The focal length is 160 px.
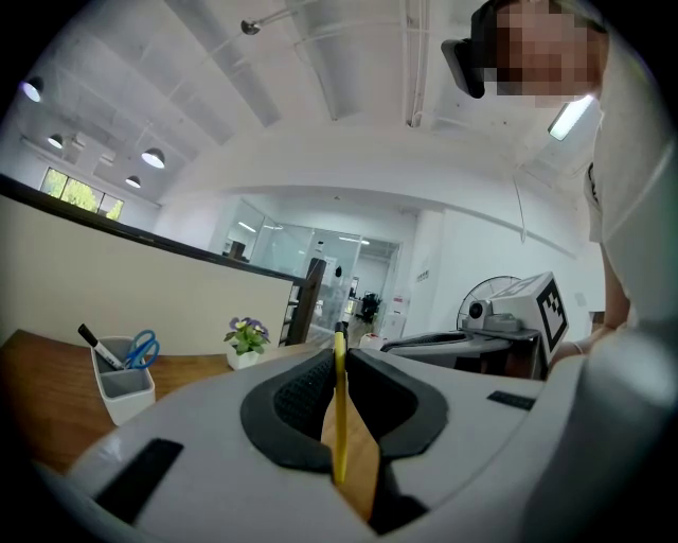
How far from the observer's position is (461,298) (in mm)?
1281

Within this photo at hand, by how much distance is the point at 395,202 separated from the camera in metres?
1.727

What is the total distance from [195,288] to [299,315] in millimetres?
1182

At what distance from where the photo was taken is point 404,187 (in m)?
1.581

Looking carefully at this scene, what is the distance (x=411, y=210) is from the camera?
10.849 ft

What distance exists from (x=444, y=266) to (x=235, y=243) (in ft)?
8.714

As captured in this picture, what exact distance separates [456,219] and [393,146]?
1.204 metres

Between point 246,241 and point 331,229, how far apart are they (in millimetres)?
2118

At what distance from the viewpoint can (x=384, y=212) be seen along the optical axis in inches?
138.43

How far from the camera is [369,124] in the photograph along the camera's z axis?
1.842m

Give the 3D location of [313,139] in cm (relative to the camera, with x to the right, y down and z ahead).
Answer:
(-40.8, -198.2, 200.9)

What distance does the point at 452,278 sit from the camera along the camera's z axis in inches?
52.76

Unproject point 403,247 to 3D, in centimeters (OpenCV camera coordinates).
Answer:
(137.9, -49.1, 333.5)

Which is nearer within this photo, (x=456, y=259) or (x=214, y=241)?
(x=456, y=259)

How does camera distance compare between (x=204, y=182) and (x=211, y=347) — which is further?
(x=204, y=182)

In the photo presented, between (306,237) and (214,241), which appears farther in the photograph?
(306,237)

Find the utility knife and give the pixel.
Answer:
(339, 417)

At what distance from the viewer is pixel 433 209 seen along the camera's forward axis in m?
1.598
